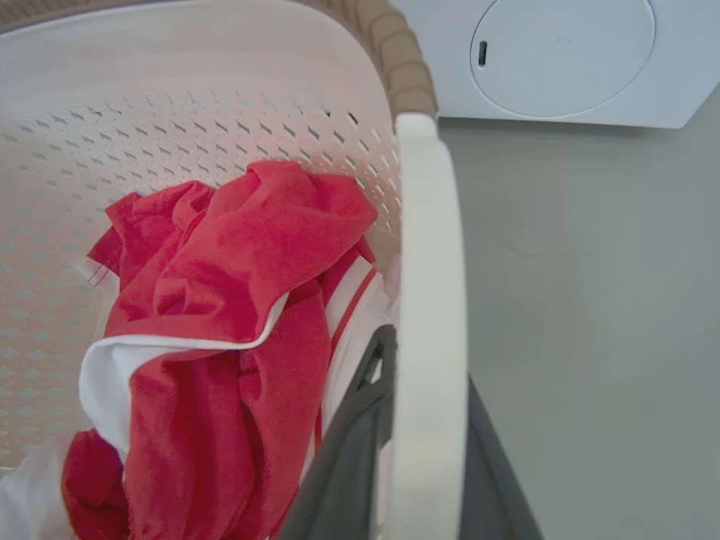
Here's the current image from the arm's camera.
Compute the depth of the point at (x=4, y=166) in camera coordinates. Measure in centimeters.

19.8 cm from the camera.

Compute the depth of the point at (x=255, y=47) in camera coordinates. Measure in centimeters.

Roughly 12.6 cm from the viewpoint.

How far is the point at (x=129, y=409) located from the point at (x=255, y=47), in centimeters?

Approximately 12.9 cm.

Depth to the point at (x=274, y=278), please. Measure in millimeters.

That's 132 mm.

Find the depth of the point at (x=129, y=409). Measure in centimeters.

Looks like 13.2 cm.

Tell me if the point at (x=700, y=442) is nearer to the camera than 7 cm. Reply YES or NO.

NO

